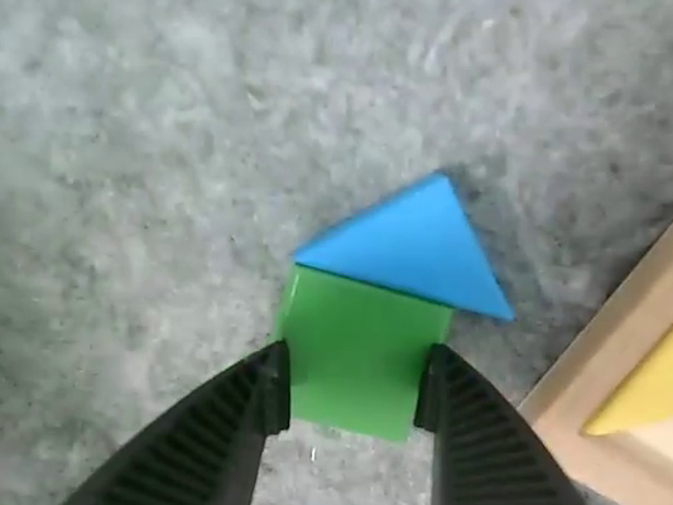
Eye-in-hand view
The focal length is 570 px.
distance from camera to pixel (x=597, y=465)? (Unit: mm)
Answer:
131mm.
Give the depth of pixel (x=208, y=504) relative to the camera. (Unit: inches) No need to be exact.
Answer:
3in.
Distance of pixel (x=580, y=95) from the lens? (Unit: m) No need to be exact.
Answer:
0.11m.
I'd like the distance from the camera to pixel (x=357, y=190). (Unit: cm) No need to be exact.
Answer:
12cm.
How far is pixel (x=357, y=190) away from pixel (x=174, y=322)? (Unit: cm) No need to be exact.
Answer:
5cm.
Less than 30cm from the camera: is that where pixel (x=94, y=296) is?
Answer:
Yes.
